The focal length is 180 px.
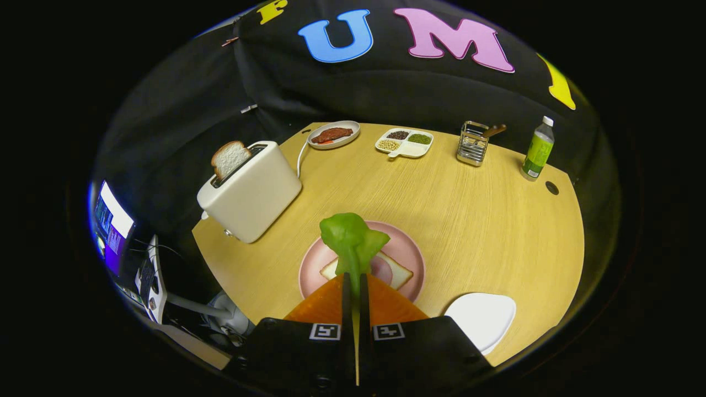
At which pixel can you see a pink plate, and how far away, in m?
(405, 245), 0.279 m

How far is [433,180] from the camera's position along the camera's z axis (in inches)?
15.24

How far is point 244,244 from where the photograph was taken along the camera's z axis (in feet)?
1.20

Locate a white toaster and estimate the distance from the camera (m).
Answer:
(251,193), 0.318 m

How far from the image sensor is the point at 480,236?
27.0 centimetres

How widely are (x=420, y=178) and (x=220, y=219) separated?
442mm

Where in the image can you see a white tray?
(482, 320)

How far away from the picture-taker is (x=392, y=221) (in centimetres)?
33.5

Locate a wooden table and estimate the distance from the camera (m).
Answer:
(485, 220), 0.287 m

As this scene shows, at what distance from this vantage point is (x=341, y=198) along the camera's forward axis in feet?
1.31

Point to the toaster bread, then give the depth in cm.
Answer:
(229, 157), 30.3 cm

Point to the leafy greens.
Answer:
[353, 240]

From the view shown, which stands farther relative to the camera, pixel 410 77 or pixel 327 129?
pixel 327 129

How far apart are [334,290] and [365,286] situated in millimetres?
24

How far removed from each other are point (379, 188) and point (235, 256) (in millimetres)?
395

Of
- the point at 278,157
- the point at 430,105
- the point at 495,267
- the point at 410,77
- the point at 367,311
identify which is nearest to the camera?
the point at 367,311

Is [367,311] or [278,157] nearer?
[367,311]

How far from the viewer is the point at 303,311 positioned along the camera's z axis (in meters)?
0.09

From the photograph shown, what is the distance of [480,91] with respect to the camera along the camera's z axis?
35.2cm

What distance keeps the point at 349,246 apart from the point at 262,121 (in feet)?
3.52

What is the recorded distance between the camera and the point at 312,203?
40.7 centimetres

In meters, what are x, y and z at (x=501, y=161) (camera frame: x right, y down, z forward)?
(0.406, -0.142, 0.378)

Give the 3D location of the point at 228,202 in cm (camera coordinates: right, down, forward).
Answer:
(-24.5, -0.8, 27.9)
